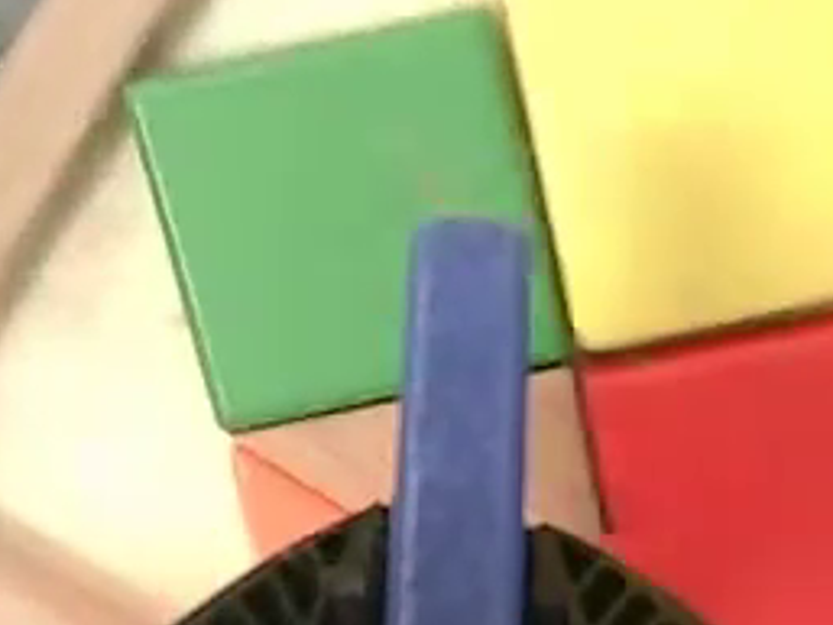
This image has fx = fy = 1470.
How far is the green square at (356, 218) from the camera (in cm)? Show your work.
True size ≈ 3.8 cm
Endpoints: (172, 259), (536, 180)
Apparent size = sqrt((536 - 172)^2 + (259 - 180)^2) = 372 px
Distance from the camera = focal length * true size / apparent size = 1470 * 3.8 / 372 = 15.0 cm
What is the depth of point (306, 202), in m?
0.149
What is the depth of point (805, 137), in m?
0.147
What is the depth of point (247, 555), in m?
0.161
